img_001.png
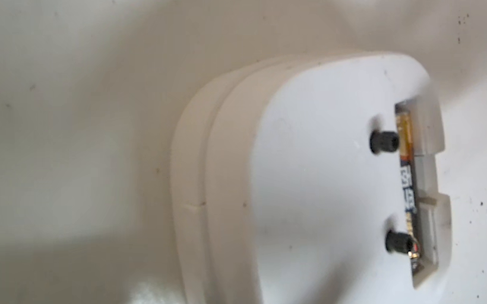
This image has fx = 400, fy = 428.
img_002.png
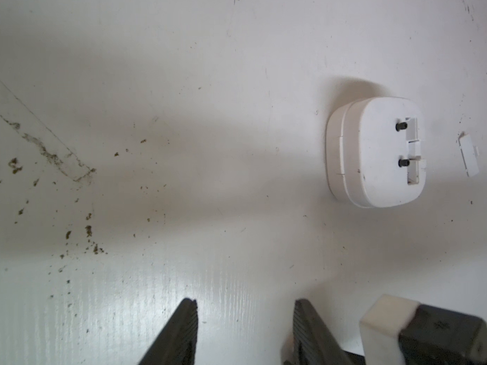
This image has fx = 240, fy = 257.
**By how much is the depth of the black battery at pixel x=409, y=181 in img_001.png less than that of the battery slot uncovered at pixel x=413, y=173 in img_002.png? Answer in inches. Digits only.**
3.0

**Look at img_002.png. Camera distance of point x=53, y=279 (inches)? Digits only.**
5.4

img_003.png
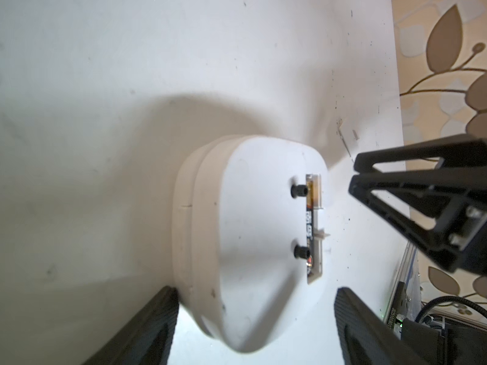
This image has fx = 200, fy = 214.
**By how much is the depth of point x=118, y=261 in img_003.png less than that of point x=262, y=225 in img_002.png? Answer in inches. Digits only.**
4.2

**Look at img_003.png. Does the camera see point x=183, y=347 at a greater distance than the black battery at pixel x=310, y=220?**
No.

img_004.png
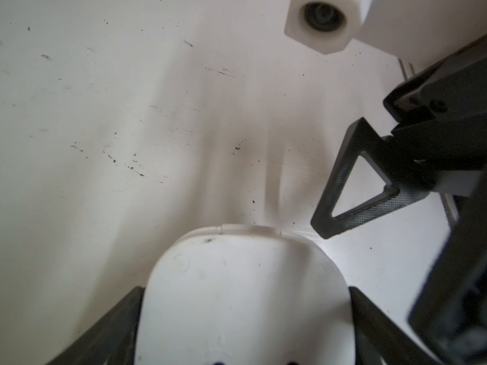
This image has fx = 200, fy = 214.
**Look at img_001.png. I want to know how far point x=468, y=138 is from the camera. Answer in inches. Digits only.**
8.6

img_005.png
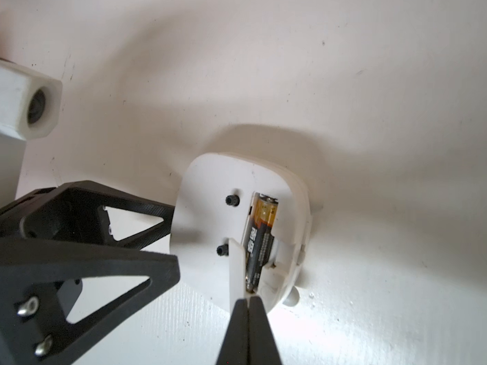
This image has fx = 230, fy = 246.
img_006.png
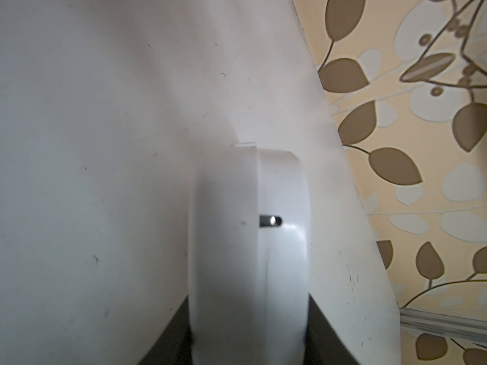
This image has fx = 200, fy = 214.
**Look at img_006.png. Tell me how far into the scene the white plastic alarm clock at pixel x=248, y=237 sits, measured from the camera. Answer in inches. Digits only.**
2.4

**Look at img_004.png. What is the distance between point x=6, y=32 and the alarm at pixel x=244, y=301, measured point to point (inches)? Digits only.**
12.6

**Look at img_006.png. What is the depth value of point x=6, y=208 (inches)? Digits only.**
3.3

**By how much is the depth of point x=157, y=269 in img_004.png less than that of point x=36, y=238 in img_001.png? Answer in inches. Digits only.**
0.8

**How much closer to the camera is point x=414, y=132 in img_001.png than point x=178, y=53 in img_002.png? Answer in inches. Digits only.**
1.0

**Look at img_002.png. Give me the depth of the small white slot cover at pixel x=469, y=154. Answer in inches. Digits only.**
12.5

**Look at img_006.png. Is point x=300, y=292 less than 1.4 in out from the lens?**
No.

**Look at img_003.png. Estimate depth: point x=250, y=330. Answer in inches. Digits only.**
3.6

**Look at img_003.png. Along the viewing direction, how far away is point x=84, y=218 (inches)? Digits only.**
3.1

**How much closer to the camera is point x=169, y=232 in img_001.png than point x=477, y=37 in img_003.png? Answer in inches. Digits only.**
9.5

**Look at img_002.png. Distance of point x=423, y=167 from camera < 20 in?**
Yes.

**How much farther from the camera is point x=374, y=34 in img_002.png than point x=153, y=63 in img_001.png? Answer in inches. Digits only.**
5.0

